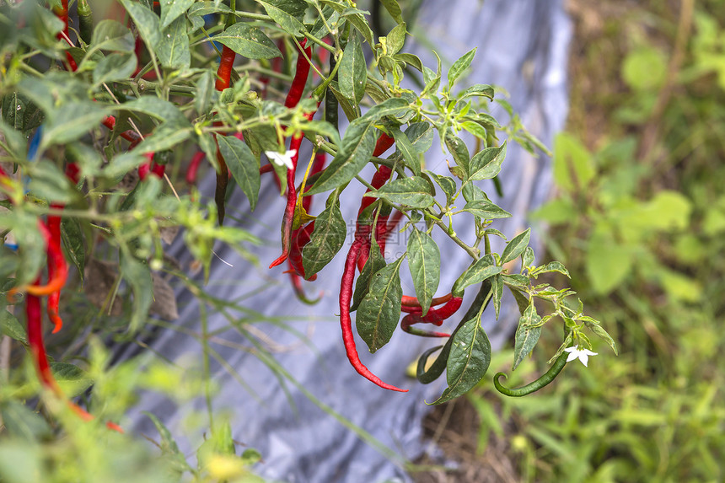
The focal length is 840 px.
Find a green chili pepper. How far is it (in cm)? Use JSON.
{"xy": [534, 383], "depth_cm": 47.5}
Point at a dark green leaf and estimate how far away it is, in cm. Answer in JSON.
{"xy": [381, 307], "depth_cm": 47.1}
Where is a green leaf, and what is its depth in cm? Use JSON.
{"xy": [356, 147], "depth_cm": 43.8}
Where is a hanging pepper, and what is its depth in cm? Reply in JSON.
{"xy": [295, 148], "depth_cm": 48.4}
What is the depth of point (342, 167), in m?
0.437
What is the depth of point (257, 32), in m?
0.483
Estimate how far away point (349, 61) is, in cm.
45.6
